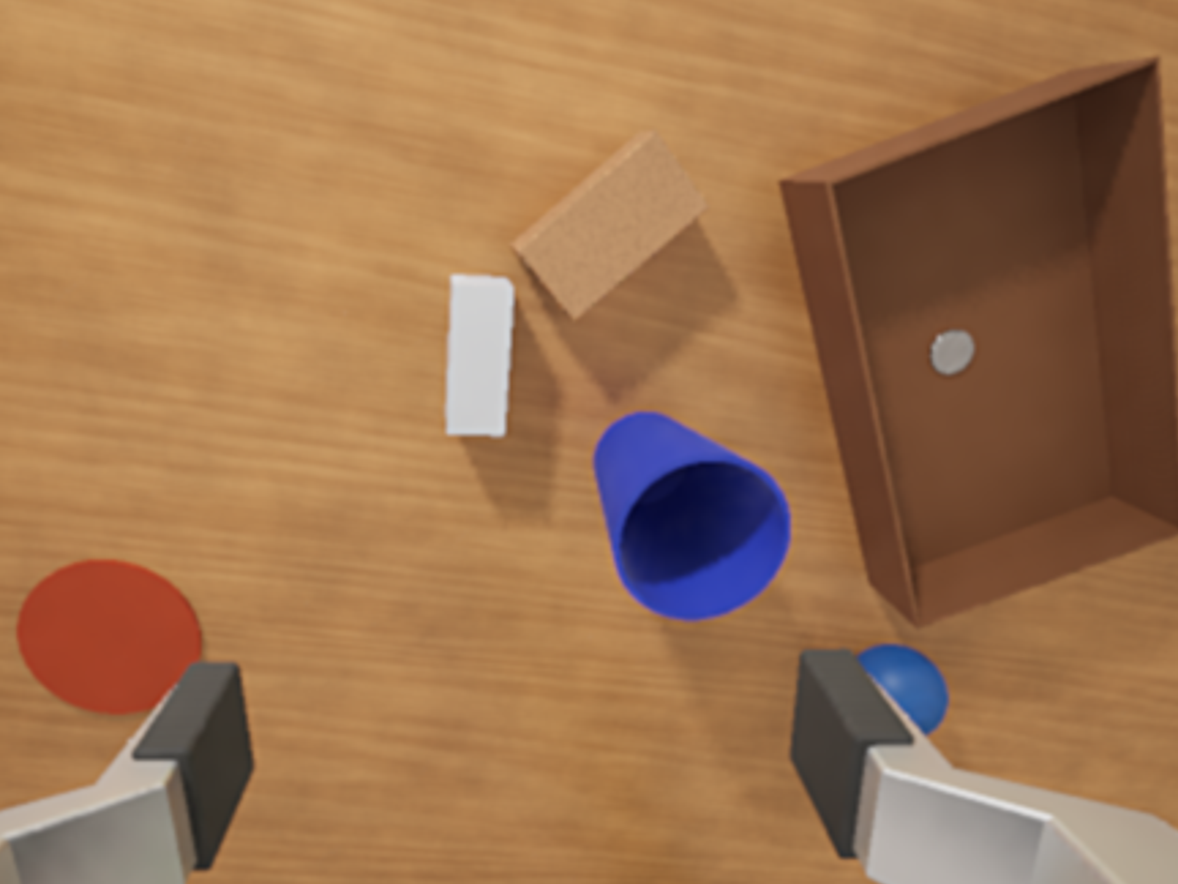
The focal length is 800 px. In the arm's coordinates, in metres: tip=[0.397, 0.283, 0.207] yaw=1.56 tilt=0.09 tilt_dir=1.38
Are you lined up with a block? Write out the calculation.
Block: pixel (478, 353)
Spot straight below the gripper: (454, 331)
Error right in the image ≈ 0.010 m
Error up in the image ≈ -0.011 m
Image right, in the arm's axes = (cos(yaw), sin(yaw)) = (cos(1.56), sin(1.56)) = (0.011, 1.000)
Image up, in the arm's axes = (-sin(yaw), cos(yaw)) = (-1.000, 0.011)
Move = error right · image right + error up · image up = 0.010 · (0.011, 1.000) + (-0.011) · (-1.000, 0.011) = (0.011, 0.010) m
Goal = tip + move = (0.397, 0.283) + (0.011, 0.010) = (0.408, 0.293) m
Length of the move = √(0.011² + 0.010²) = 0.015 m
Lined up (within 0.02 m)? 0.015 < 0.02, so yes
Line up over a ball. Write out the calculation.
Ball: pixel (909, 683)
Spot straight below the gripper: (454, 331)
Error right in the image ≈ 0.249 m
Error up in the image ≈ -0.212 m
Image right, in the arm's axes = (cos(yaw), sin(yaw)) = (cos(1.56), sin(1.56)) = (0.011, 1.000)
Image up, in the arm's axes = (-sin(yaw), cos(yaw)) = (-1.000, 0.011)
Move = error right · image right + error up · image up = 0.249 · (0.011, 1.000) + (-0.212) · (-1.000, 0.011) = (0.215, 0.247) m
Goal = tip + move = (0.397, 0.283) + (0.215, 0.247) = (0.612, 0.530) m
Length of the move = √(0.215² + 0.247²) = 0.327 m
Lined up before the move (within 0.02 m)? 0.327 ≥ 0.02, so no
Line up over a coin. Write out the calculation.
Coin: pixel (950, 350)
Spot straight below the gripper: (454, 331)
Error right in the image ≈ 0.271 m
Error up in the image ≈ -0.029 m
Image right, in the arm's axes = (cos(yaw), sin(yaw)) = (cos(1.56), sin(1.56)) = (0.011, 1.000)
Image up, in the arm's axes = (-sin(yaw), cos(yaw)) = (-1.000, 0.011)
Move = error right · image right + error up · image up = 0.271 · (0.011, 1.000) + (-0.029) · (-1.000, 0.011) = (0.032, 0.271) m
Goal = tip + move = (0.397, 0.283) + (0.032, 0.271) = (0.429, 0.554) m
Length of the move = √(0.032² + 0.271²) = 0.273 m
Lined up before the move (within 0.02 m)? 0.273 ≥ 0.02, so no
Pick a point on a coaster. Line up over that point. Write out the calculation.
Coaster: pixel (107, 637)
Spot straight below the gripper: (454, 331)
Error right in the image ≈ -0.203 m
Error up in the image ≈ -0.170 m
Image right, in the arm's axes = (cos(yaw), sin(yaw)) = (cos(1.56), sin(1.56)) = (0.011, 1.000)
Image up, in the arm's axes = (-sin(yaw), cos(yaw)) = (-1.000, 0.011)
Move = error right · image right + error up · image up = -0.203 · (0.011, 1.000) + (-0.170) · (-1.000, 0.011) = (0.168, -0.205) m
Goal = tip + move = (0.397, 0.283) + (0.168, -0.205) = (0.565, 0.078) m
Length of the move = √(0.168² + (-0.205)²) = 0.265 m
Lined up before the move (within 0.02 m)? 0.265 ≥ 0.02, so no
